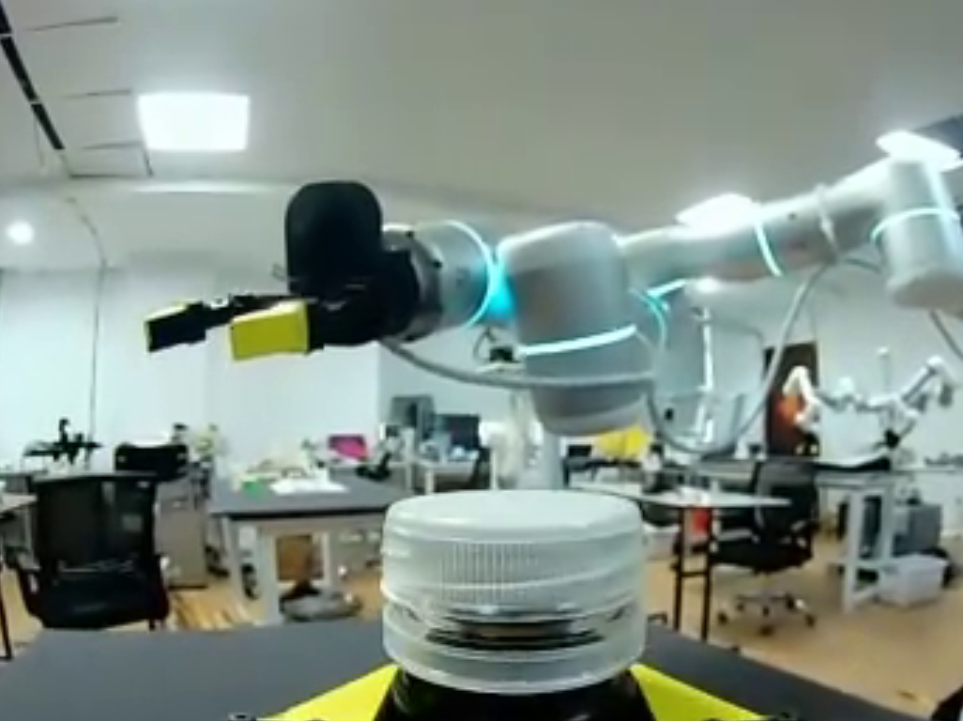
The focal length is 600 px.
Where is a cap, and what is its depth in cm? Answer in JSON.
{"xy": [511, 587], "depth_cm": 8.2}
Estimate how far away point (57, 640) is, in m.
0.440
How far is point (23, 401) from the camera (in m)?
2.398
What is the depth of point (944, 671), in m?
2.116
